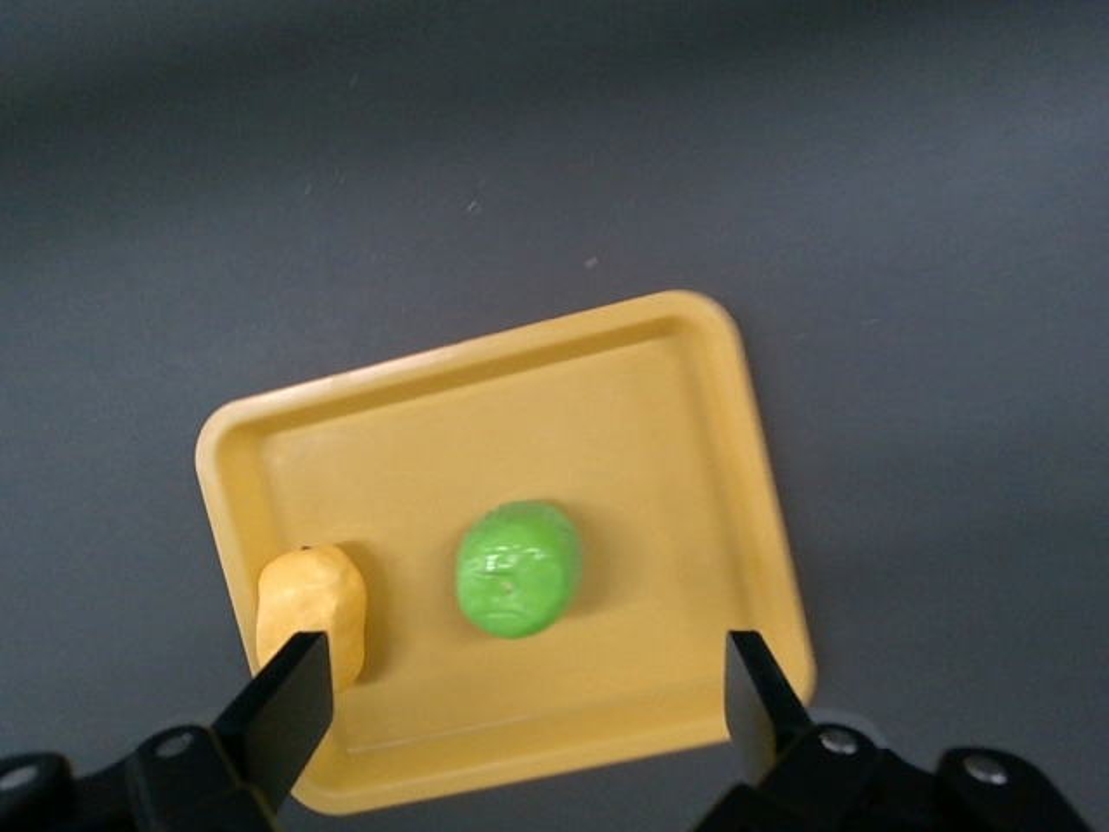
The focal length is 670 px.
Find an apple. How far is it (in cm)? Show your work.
Position in the image: (517, 569)
Edge pixels: (456, 570), (581, 570)
Span in pixels = 581 − 456 = 125 px
True span ≈ 7.0 cm
Distance from the camera = focal length × true span / span in pixels = 670 × 7.0 / 125 = 37.5 cm
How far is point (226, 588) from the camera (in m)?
0.434
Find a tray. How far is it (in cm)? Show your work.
Position in the image: (642, 434)
Edge pixels: (454, 346), (560, 771)
Span in pixels = √((560 − 454)² + (771 − 346)²) = 438 px
True span ≈ 26.4 cm
Distance from the camera = focal length × true span / span in pixels = 670 × 26.4 / 438 = 40.4 cm
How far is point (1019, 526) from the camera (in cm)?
40.3
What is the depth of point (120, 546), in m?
0.436
